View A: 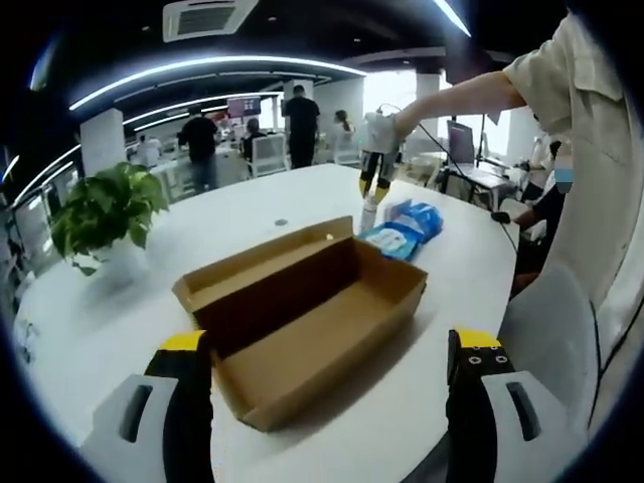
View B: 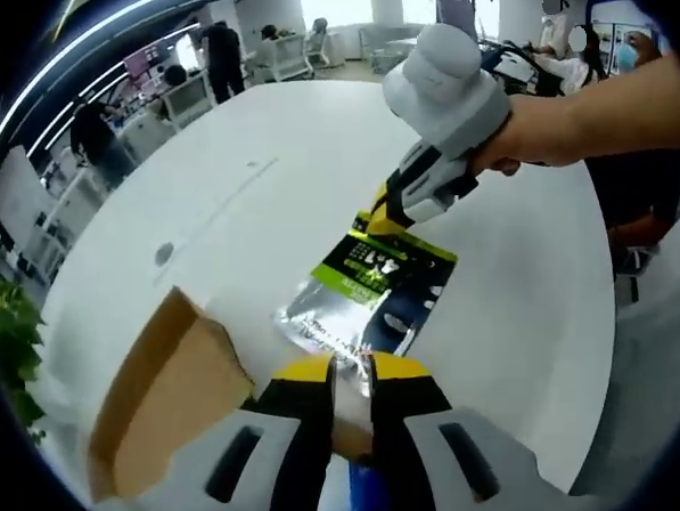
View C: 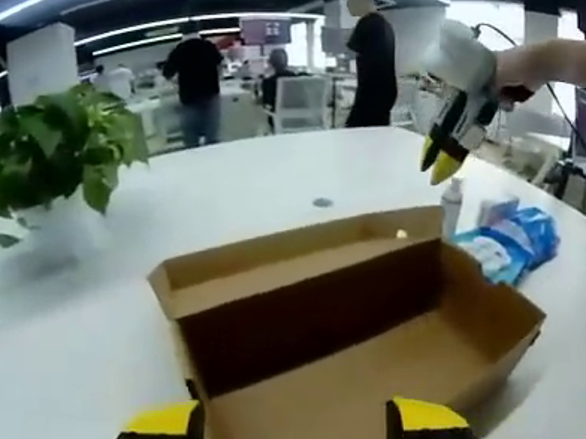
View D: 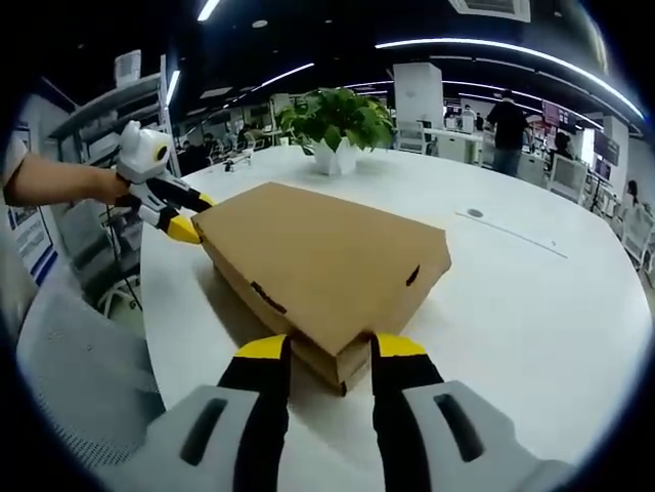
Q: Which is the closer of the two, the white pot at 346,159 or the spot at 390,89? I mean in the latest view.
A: The white pot at 346,159.
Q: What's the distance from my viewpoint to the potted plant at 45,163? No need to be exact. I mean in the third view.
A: 0.3 m.
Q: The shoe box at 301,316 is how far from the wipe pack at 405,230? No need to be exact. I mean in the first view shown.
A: 0.3 m.
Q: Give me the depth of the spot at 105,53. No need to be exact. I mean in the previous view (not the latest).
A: 4.9 m.
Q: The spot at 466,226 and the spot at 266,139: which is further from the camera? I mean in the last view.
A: The spot at 266,139.
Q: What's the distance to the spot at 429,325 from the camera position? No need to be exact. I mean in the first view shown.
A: 0.3 m.
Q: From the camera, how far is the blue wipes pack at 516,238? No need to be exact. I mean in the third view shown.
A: 0.4 m.
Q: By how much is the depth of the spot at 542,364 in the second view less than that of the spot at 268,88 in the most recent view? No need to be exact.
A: 5.1 m.
